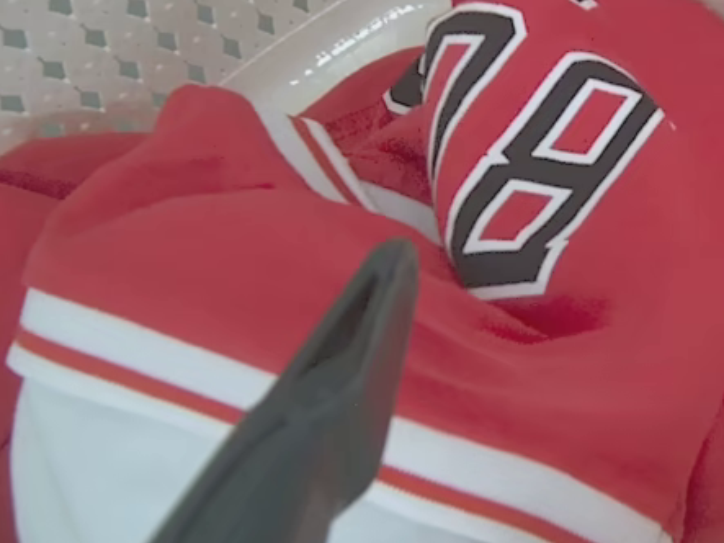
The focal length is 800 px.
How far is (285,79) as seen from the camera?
26.6 centimetres

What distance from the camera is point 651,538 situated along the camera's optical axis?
0.15 metres

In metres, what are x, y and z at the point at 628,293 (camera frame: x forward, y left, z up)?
(0.141, -0.049, -0.004)

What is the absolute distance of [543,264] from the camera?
0.473ft

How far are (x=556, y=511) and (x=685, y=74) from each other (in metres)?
0.10

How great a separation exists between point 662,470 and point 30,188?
0.17 metres

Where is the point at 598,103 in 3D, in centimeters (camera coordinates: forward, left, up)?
(15.1, -4.7, 3.4)

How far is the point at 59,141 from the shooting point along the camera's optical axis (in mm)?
230

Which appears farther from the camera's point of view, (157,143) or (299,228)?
(157,143)

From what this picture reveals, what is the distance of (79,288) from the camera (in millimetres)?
161

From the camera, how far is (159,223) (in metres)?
0.16

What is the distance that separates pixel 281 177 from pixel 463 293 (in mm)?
50

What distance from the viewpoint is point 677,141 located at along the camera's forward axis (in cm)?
14.9

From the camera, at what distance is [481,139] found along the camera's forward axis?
0.15m

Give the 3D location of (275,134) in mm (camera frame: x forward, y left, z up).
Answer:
(180, 18, 30)

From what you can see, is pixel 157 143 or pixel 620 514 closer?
pixel 620 514

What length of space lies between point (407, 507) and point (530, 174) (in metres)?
0.07

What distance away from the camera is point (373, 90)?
24.0 centimetres

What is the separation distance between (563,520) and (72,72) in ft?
0.55
